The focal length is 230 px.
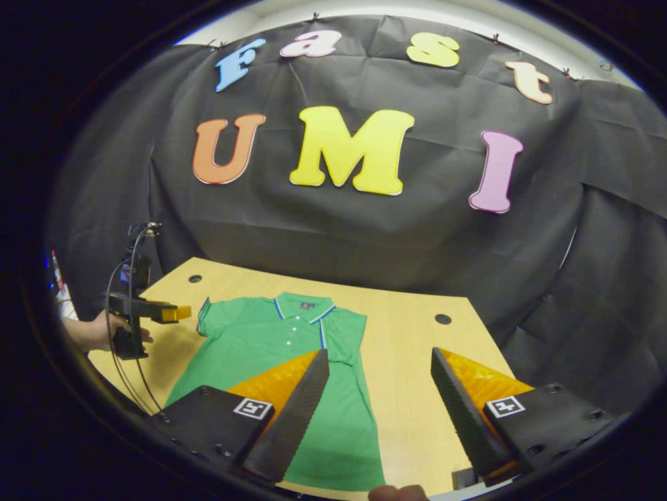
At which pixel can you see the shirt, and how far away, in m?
(272,347), 0.462 m

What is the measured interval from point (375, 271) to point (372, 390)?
451 millimetres

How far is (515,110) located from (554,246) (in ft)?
1.98

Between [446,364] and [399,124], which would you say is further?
[399,124]

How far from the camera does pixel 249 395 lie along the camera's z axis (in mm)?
83

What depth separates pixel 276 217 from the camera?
72.3 cm

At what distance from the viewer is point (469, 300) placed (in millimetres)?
707

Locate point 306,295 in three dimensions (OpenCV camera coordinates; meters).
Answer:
(-0.086, 0.156, 0.681)

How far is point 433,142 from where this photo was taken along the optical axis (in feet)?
1.80

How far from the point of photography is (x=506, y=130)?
460 millimetres

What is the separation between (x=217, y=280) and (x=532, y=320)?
1271mm

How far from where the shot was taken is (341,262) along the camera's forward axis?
74.3cm

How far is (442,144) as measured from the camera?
54.3 cm

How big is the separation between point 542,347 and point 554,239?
519 millimetres

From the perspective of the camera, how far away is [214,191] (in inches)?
28.62

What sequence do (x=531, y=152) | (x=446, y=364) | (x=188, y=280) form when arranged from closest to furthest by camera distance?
(x=446, y=364)
(x=531, y=152)
(x=188, y=280)

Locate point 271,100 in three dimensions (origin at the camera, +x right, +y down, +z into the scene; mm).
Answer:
(-253, -585, 592)

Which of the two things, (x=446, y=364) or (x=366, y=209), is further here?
(x=366, y=209)
